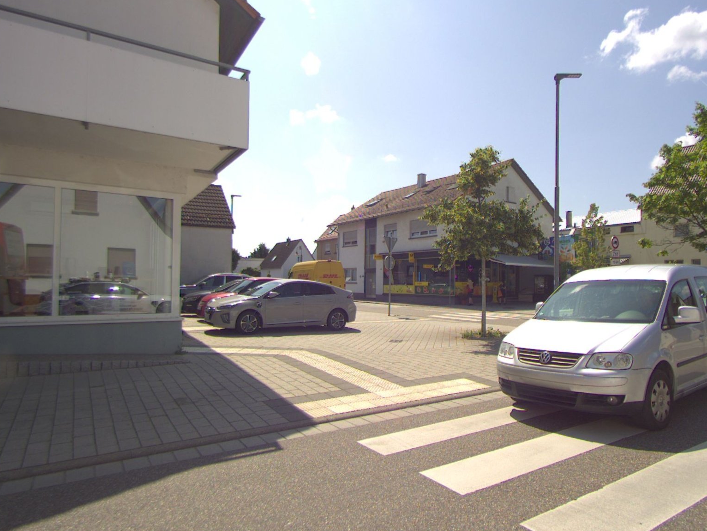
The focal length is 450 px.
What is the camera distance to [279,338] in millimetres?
10668

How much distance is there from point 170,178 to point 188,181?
1122 millimetres

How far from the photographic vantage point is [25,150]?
25.8 feet

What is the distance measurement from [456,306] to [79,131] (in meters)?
21.4

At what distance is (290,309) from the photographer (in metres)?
12.8

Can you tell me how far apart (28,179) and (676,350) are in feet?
32.4

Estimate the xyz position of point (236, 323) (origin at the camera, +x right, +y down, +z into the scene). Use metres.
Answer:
(-3.07, 1.46, 12.06)

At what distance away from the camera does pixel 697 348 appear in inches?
216

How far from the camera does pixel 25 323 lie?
25.7 ft

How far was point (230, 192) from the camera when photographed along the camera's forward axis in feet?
93.0

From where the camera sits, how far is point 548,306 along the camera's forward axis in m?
6.22

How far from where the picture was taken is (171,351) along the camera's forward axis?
8.89 meters

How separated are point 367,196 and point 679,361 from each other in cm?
4193

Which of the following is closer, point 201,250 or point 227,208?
point 201,250

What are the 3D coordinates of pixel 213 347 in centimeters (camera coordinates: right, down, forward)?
(-285, 161, 940)

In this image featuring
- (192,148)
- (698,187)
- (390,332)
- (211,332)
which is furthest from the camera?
(698,187)

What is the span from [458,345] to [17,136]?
881 cm

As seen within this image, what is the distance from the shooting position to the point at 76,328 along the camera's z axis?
819 cm

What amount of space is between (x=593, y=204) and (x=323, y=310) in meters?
16.9

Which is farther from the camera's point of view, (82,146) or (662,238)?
(662,238)

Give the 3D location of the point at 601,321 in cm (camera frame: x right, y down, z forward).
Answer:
(288, 63, 515)

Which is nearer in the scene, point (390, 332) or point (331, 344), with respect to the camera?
point (331, 344)

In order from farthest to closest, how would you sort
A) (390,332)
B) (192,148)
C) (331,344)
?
(390,332) > (331,344) > (192,148)
